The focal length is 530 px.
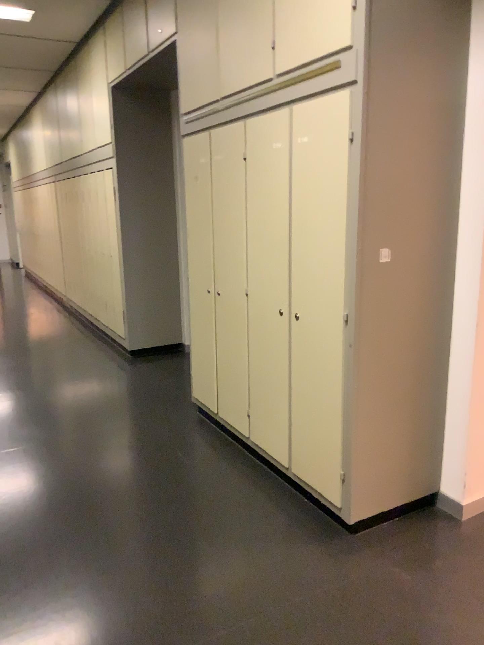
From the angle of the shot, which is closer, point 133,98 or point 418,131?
point 418,131

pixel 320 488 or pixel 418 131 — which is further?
pixel 320 488

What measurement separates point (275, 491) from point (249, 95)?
196cm

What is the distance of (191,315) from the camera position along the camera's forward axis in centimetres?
336

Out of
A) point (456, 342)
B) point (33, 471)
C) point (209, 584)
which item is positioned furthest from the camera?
point (33, 471)

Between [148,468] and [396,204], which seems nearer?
[396,204]

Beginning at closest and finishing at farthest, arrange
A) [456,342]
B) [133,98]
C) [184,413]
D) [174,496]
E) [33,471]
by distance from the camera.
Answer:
[456,342], [174,496], [33,471], [184,413], [133,98]

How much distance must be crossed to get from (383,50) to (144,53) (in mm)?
2379

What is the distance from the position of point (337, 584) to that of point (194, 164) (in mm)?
2284

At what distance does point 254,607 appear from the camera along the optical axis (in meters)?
1.92

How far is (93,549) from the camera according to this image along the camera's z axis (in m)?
2.25

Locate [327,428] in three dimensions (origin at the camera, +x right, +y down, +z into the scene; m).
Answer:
(0.38, 0.49, 2.31)

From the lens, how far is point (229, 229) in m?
2.91

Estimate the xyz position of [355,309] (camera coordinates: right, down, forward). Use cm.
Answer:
(45, -2, 209)

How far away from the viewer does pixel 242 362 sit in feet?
9.69

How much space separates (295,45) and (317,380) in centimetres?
143

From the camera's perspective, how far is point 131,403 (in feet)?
12.8

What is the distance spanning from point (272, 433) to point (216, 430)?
0.77m

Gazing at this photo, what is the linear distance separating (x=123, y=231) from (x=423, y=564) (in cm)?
370

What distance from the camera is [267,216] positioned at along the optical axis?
2545mm

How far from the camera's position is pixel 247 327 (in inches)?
112

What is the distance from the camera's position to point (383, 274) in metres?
2.14

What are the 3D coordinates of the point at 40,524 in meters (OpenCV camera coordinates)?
(-0.92, 0.96, 2.44)
